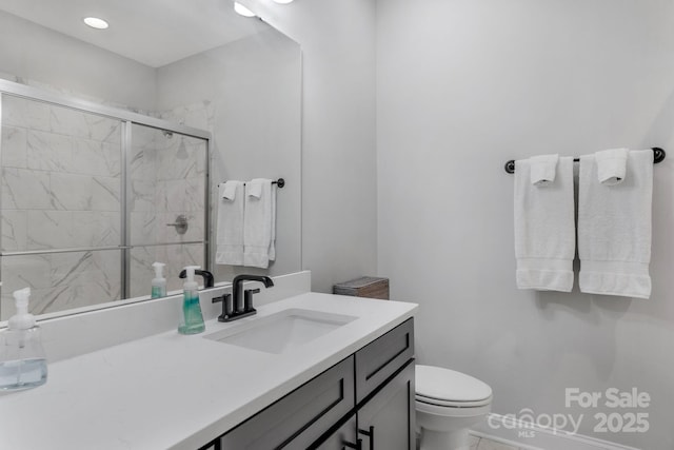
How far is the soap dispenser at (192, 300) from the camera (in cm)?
110.2
